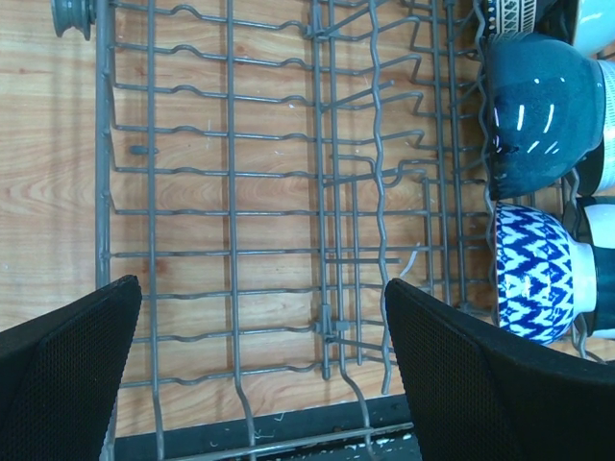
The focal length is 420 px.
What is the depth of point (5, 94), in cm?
27.2
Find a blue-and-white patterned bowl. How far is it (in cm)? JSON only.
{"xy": [544, 263], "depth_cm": 26.7}
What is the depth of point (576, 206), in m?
0.322
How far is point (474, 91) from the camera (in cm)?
37.2
